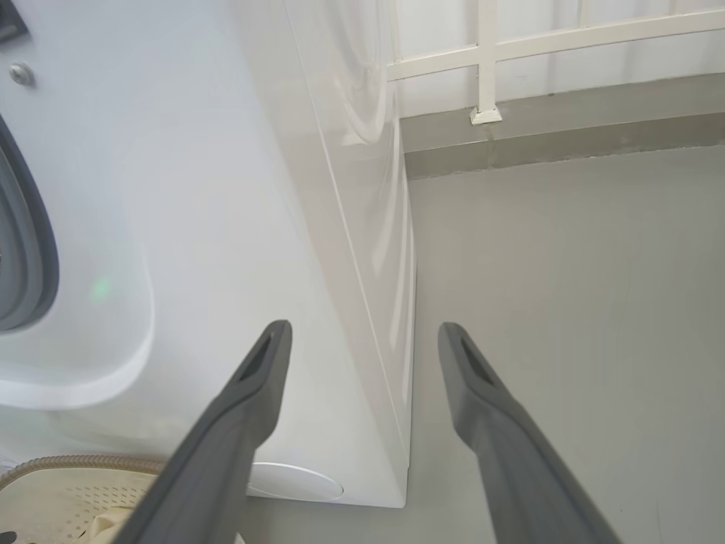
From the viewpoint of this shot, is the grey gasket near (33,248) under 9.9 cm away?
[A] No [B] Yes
[A] No

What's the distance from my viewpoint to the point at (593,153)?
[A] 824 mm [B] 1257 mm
[A] 824 mm

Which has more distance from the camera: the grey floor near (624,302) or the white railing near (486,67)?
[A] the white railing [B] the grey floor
[A] the white railing

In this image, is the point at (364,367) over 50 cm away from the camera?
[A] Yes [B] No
[B] No

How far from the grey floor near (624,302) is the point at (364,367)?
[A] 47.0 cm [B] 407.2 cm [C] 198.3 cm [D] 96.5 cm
[A] 47.0 cm

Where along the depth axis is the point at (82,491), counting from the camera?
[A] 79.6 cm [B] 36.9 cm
[B] 36.9 cm

